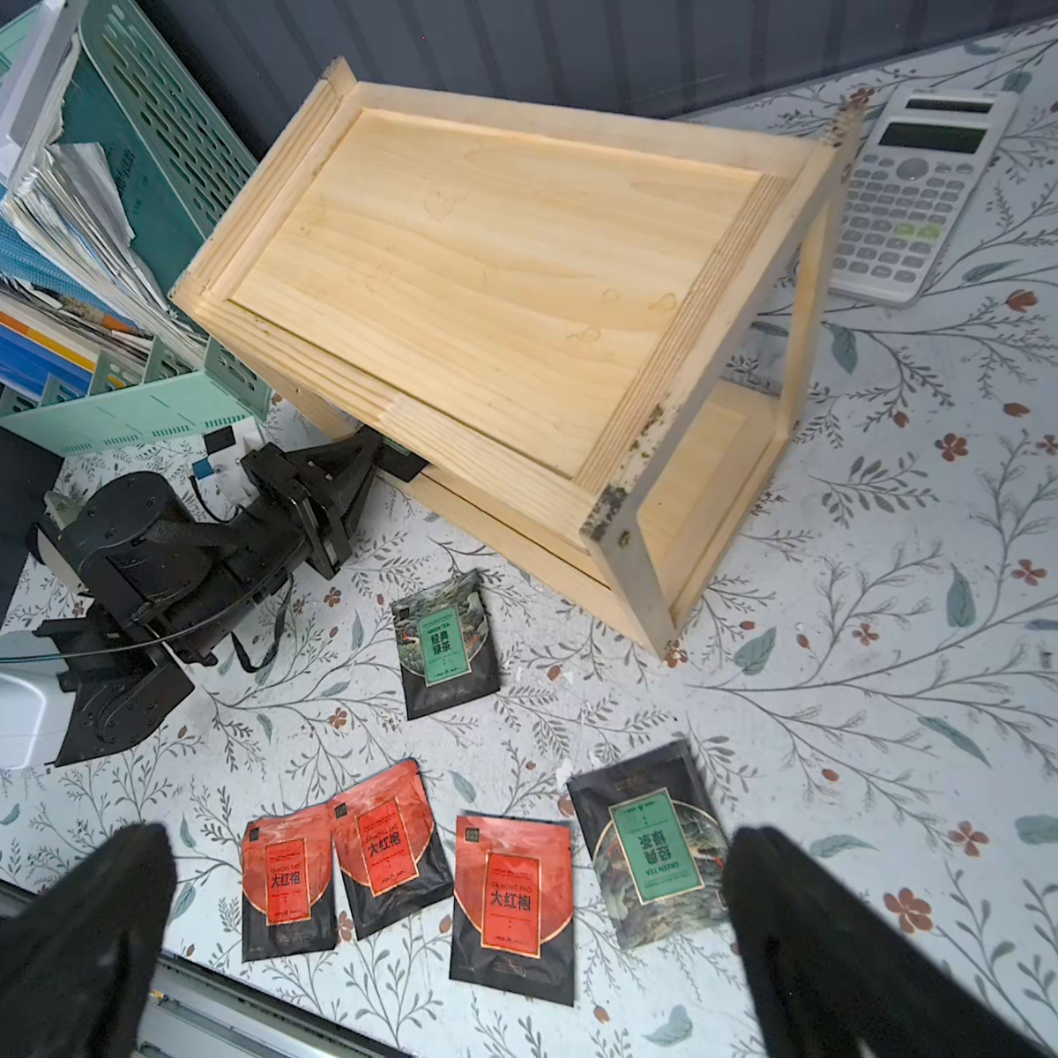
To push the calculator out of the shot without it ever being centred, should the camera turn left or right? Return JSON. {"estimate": "left"}
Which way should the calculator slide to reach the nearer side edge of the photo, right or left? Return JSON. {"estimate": "right"}
